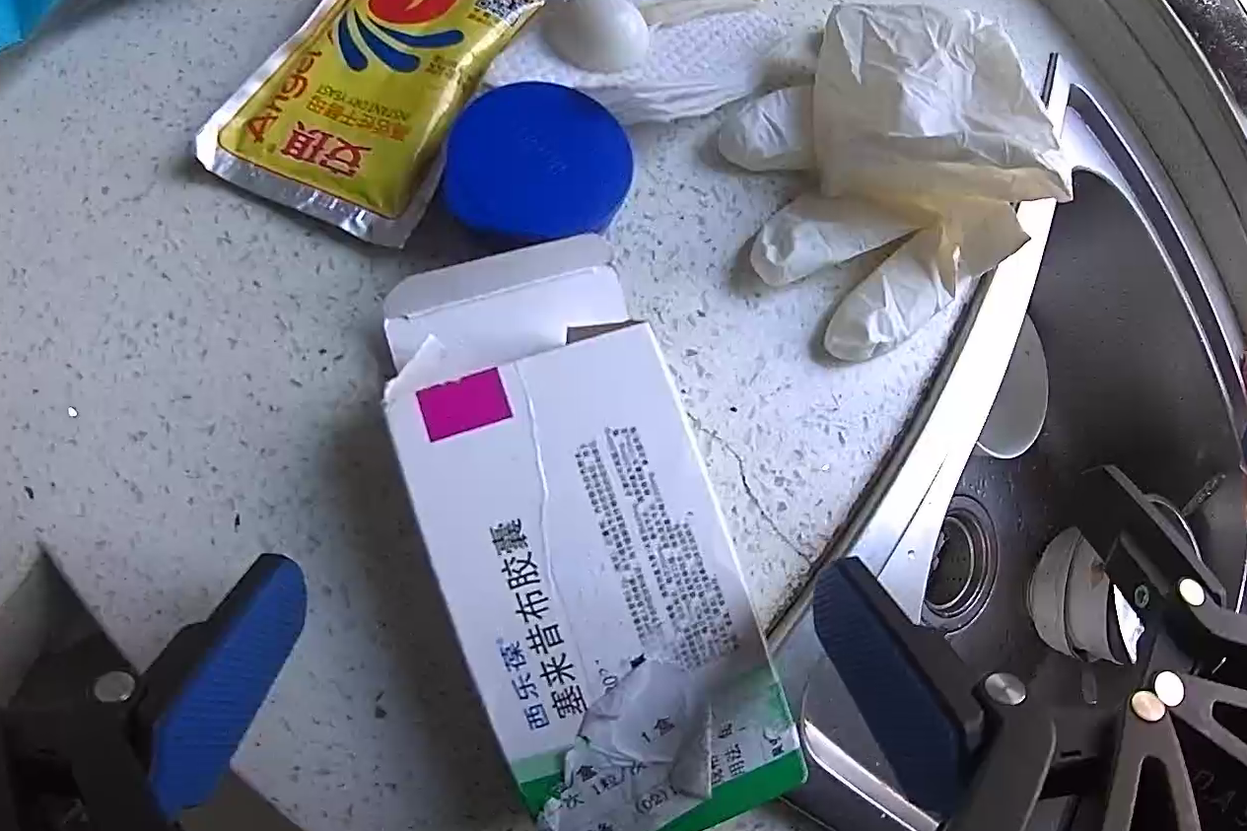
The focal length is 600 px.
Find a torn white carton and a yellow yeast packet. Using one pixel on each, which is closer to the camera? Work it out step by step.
Torn white carton: at (553, 471), depth ≈ 11.1 cm
Yellow yeast packet: at (345, 114), depth ≈ 14.2 cm
Compare the depths: 11.1 < 14.2
Answer: torn white carton
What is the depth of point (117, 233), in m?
0.130
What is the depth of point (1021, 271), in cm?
18.1
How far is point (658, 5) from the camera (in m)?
0.165
